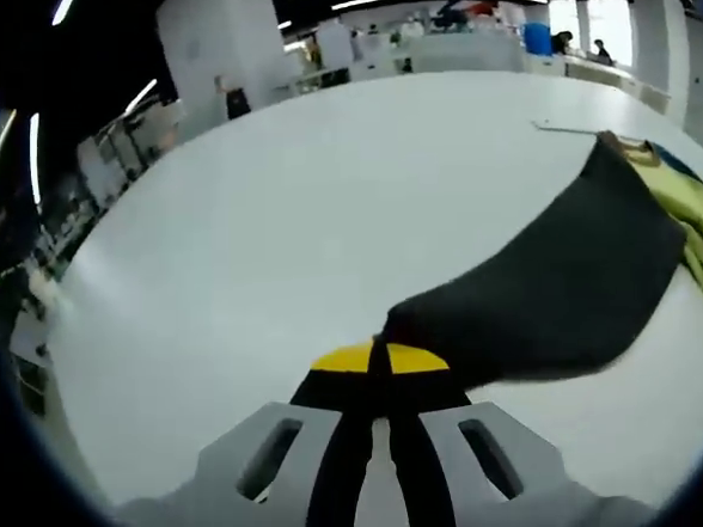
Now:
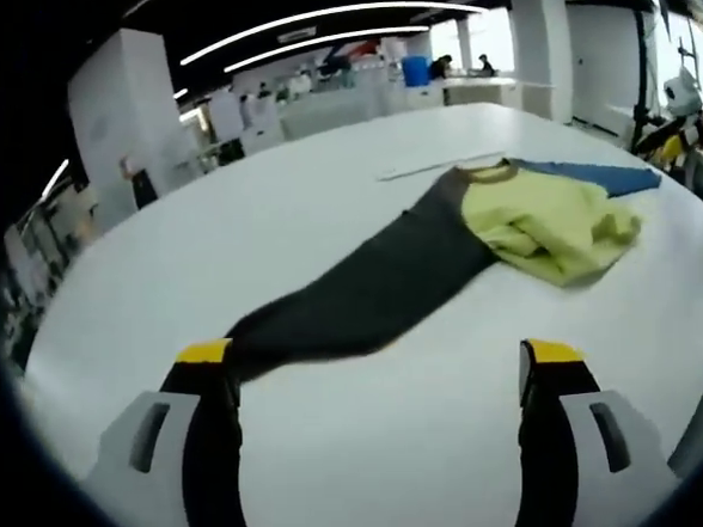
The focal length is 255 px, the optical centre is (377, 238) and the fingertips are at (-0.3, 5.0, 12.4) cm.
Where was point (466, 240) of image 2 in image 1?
[665, 223]
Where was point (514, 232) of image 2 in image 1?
[696, 234]
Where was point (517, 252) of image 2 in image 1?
[700, 260]
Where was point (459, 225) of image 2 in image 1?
[653, 202]
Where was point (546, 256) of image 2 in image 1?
out of view
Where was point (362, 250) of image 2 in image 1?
[555, 210]
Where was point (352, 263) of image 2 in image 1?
[548, 226]
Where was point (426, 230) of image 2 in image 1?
[618, 197]
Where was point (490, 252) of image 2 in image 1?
[683, 248]
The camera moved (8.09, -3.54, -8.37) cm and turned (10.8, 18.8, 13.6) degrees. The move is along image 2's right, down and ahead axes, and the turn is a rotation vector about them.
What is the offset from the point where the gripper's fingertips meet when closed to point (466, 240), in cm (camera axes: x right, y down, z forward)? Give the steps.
In image 1: (665, 223)
Lens distortion: too large to triangulate
Estimated depth ≈ 27.4 cm
Right of the camera ≈ 10.0 cm
Down from the camera ≈ 0.3 cm
Offset = (right, down, depth) − fingertips = (10.0, 0.3, 27.4) − (-0.3, 5.0, 12.4) = (10.3, -4.7, 15.0) cm
Between the fingers? no
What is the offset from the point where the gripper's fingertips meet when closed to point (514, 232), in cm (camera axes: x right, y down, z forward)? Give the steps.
In image 1: (696, 234)
Lens distortion: too large to triangulate
Estimated depth ≈ 24.4 cm
Right of the camera ≈ 14.7 cm
Down from the camera ≈ -0.6 cm
Offset = (right, down, depth) − fingertips = (14.7, -0.6, 24.4) − (-0.3, 5.0, 12.4) = (15.0, -5.6, 12.0) cm
Between the fingers? no
